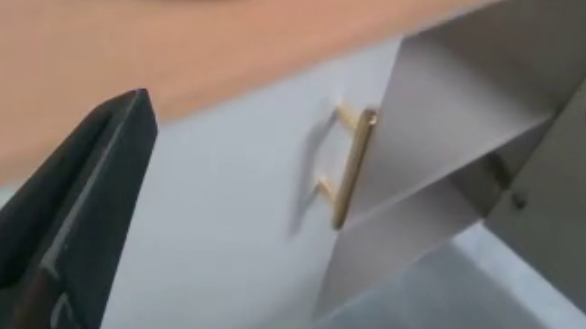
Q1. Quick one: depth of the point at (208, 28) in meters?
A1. 0.283

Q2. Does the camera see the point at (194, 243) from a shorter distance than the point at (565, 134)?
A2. yep

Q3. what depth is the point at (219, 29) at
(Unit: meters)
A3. 0.283

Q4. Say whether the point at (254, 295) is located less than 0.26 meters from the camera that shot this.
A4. nope

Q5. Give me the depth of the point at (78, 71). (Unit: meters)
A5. 0.261

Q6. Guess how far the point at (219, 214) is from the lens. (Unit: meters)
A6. 0.413

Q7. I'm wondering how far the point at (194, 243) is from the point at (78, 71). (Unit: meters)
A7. 0.193

